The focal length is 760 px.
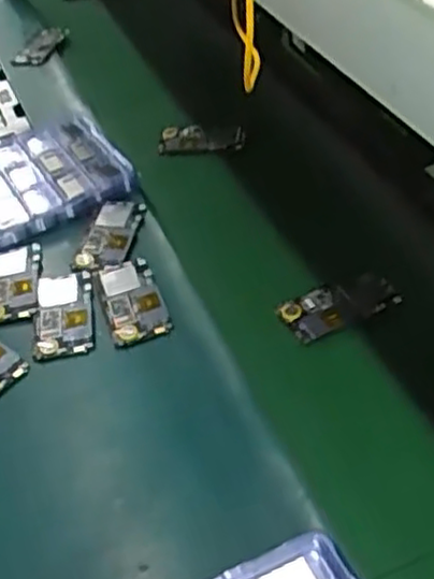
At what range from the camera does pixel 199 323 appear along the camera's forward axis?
754mm

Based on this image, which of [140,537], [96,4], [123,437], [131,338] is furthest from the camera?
[96,4]

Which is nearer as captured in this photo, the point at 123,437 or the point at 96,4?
the point at 123,437

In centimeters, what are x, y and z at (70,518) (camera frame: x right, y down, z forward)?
(-12.4, 19.3, 63.0)

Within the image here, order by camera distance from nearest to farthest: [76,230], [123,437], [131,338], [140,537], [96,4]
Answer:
[140,537], [123,437], [131,338], [76,230], [96,4]

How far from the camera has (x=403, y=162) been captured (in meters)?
0.900

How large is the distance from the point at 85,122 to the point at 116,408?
405mm

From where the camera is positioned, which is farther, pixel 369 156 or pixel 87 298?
pixel 369 156

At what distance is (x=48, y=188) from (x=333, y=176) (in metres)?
0.340

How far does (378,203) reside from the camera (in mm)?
902

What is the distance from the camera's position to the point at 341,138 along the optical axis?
0.916 meters

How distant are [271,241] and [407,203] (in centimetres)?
16.4

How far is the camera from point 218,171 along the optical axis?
948 mm

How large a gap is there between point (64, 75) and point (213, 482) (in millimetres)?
666

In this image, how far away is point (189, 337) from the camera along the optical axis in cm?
74.5

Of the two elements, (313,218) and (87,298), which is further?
(313,218)

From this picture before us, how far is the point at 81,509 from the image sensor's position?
634 mm

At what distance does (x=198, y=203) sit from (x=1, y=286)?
0.870 feet

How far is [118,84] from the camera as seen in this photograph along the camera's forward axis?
1035 millimetres

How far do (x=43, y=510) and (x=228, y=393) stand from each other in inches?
7.50

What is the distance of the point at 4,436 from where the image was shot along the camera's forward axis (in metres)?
0.698

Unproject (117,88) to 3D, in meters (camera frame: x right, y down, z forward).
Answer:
(-0.135, -0.272, 1.029)

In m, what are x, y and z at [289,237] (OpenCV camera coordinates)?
(0.087, -0.062, 0.924)
